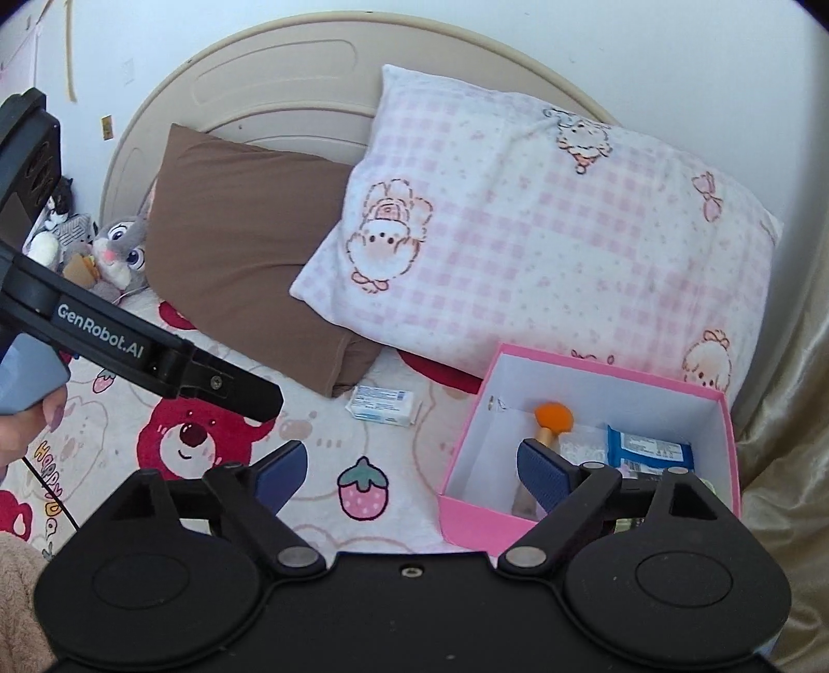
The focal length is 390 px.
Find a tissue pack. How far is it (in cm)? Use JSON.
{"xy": [384, 406], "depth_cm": 48.8}
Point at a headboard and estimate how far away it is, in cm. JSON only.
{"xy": [270, 88], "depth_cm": 55.8}
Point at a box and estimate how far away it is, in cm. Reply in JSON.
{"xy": [487, 523], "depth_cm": 30.3}
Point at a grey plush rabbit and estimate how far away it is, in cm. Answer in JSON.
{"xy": [122, 248], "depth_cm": 69.6}
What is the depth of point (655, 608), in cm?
3.9
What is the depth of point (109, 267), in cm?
67.8
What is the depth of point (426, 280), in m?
0.467
